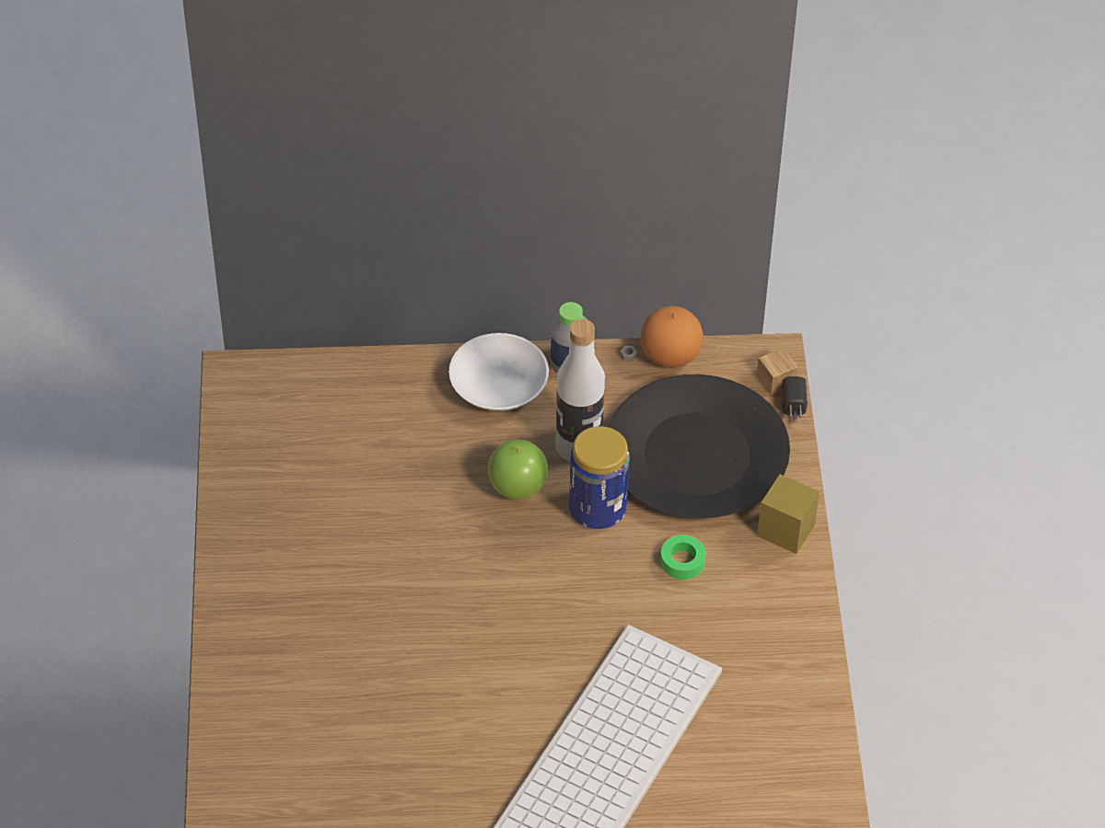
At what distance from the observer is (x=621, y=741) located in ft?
11.039

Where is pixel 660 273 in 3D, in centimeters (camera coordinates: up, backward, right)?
(20.9, -422.1, 16.1)

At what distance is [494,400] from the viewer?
12.168 ft

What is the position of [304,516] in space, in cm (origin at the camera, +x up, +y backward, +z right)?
(-13.0, -359.0, -31.4)

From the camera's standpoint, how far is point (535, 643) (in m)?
3.472

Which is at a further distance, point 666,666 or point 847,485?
point 847,485

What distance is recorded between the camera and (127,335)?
4.726 m

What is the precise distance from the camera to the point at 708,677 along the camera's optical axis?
342.7 centimetres

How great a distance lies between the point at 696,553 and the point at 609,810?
389mm

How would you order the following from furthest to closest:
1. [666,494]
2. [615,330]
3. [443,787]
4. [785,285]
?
1. [785,285]
2. [615,330]
3. [666,494]
4. [443,787]

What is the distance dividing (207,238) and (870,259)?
113.7cm

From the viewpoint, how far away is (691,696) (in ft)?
11.172

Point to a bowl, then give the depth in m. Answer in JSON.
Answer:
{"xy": [498, 372], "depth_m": 3.739}

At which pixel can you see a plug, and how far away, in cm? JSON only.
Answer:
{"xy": [794, 396], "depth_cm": 368.1}

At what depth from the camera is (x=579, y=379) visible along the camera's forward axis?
3531 millimetres

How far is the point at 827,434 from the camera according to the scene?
461.0cm

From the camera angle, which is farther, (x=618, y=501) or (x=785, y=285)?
(x=785, y=285)

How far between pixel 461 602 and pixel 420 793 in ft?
0.916

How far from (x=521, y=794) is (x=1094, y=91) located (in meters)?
2.306
